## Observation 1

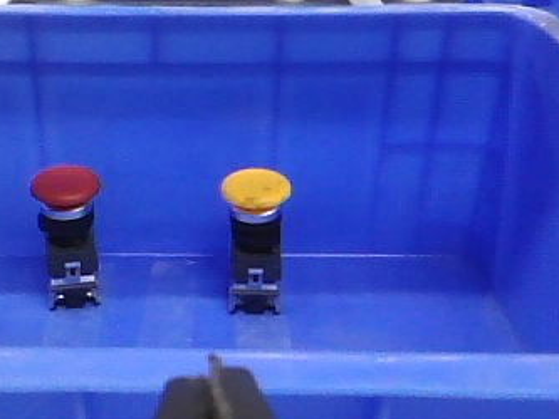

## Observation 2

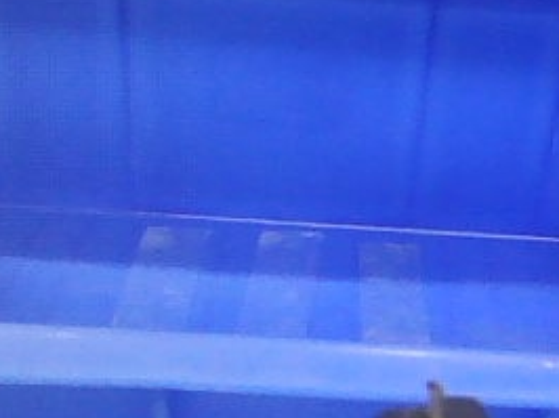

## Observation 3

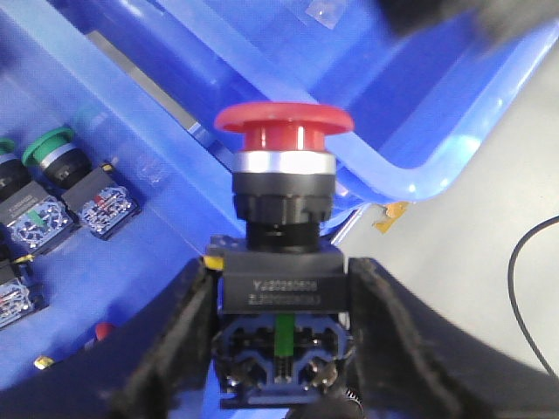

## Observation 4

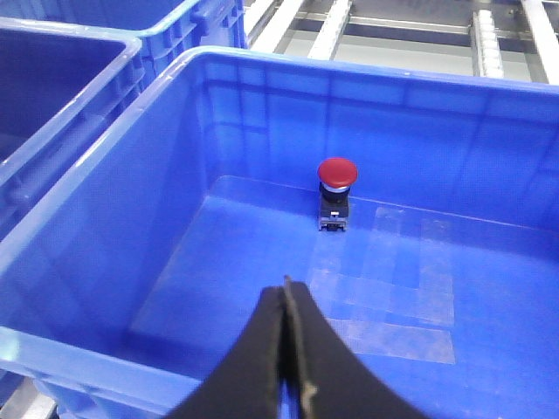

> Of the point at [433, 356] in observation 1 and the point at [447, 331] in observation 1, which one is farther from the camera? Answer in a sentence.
Of the point at [447, 331] in observation 1 and the point at [433, 356] in observation 1, the one with the larger depth is the point at [447, 331] in observation 1.
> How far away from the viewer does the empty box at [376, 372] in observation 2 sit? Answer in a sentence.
The empty box at [376, 372] in observation 2 is at a depth of 17.9 centimetres.
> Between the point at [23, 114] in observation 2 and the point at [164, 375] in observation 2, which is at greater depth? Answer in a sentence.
As for the point at [23, 114] in observation 2 and the point at [164, 375] in observation 2, the farther away is the point at [23, 114] in observation 2.
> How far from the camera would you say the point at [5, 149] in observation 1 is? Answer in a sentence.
Measured from the camera, the point at [5, 149] in observation 1 is 48.1 centimetres away.
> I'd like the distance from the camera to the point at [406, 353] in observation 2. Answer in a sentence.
The distance between the lens and the point at [406, 353] in observation 2 is 18.4 centimetres.
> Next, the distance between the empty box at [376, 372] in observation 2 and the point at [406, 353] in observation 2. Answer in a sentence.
A straight line from the empty box at [376, 372] in observation 2 to the point at [406, 353] in observation 2 would be 0.8 centimetres long.
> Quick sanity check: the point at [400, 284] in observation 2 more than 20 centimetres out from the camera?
Yes
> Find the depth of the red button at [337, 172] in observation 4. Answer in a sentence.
The photo places the red button at [337, 172] in observation 4 at a depth of 41.8 centimetres.
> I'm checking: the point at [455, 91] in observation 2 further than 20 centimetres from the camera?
Yes
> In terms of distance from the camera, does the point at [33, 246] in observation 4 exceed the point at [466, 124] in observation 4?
No
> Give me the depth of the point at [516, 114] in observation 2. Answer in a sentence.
From where the picture was taken, the point at [516, 114] in observation 2 is about 48.6 centimetres away.
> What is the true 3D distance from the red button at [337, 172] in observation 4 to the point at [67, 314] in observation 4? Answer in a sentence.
The red button at [337, 172] in observation 4 and the point at [67, 314] in observation 4 are 25.8 centimetres apart.
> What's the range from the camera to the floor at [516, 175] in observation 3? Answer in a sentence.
The camera sees the floor at [516, 175] in observation 3 at a depth of 125.5 centimetres.
